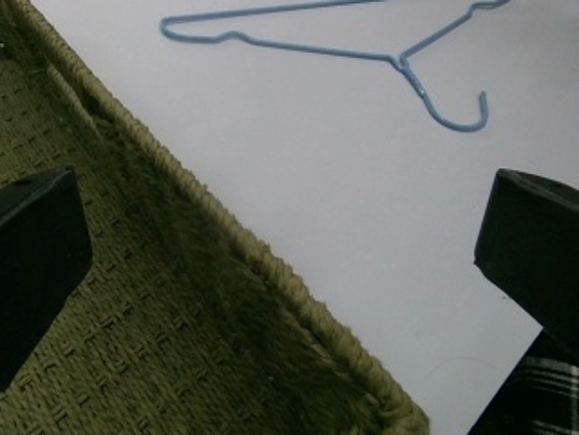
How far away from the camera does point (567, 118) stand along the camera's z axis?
34.8 centimetres

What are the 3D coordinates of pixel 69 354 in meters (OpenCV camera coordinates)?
(-0.108, 0.067, 0.184)

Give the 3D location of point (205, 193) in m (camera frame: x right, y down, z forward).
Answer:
(-0.027, -0.008, 0.126)

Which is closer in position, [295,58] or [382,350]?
[382,350]

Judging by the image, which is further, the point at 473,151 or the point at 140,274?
the point at 473,151

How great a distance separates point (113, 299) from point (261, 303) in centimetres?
11.3

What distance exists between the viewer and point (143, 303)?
20.5cm

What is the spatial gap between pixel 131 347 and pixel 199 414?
0.05 metres

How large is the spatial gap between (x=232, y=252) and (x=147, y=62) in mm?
269

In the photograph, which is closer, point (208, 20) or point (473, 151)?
point (473, 151)

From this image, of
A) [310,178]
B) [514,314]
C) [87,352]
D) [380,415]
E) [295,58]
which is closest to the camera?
[380,415]

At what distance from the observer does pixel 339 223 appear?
256mm

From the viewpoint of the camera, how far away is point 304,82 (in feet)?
1.10

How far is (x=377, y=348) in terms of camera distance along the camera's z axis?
0.21 m

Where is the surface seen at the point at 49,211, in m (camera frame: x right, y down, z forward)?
(-0.047, -0.001, 0.073)

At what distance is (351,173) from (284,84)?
105mm

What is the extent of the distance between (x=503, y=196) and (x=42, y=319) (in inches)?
3.70

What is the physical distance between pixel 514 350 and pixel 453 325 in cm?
3.4

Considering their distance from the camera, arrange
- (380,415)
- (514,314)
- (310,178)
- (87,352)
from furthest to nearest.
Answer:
(310,178), (514,314), (87,352), (380,415)

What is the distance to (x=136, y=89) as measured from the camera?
0.30m

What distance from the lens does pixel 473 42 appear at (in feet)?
1.31

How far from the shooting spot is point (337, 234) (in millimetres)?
251

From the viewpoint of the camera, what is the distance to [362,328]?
21.8cm
